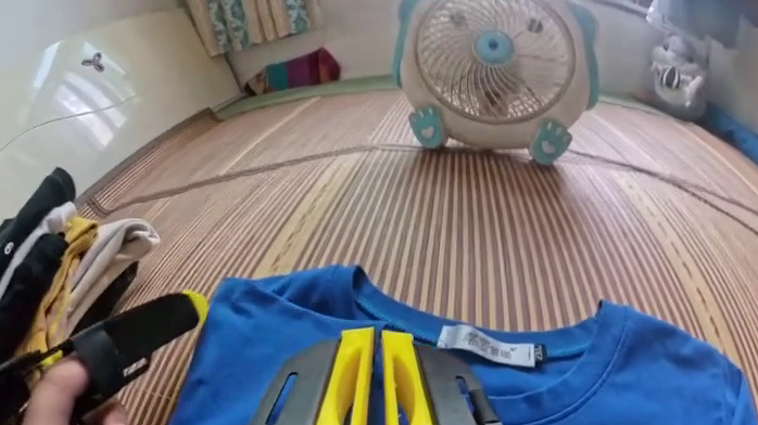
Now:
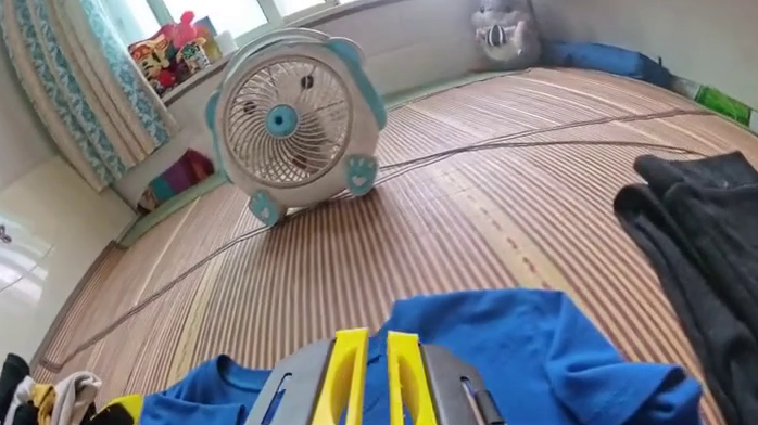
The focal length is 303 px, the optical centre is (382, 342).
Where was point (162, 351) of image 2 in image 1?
[254, 231]
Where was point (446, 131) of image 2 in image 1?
[622, 145]
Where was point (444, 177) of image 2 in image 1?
[631, 190]
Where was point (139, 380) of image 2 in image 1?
[213, 252]
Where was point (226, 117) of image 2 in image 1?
[427, 16]
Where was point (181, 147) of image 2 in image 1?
[315, 44]
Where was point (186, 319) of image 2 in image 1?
[296, 207]
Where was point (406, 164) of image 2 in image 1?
[585, 156]
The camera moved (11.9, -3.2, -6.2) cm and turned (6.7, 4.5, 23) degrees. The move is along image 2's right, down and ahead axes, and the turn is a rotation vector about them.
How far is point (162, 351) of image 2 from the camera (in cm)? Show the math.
In image 1: (254, 231)
Lens distortion: too large to triangulate
Estimated depth ≈ 38.0 cm
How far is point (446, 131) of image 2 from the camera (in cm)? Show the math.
In image 1: (622, 145)
Lens distortion: too large to triangulate
Estimated depth ≈ 54.3 cm
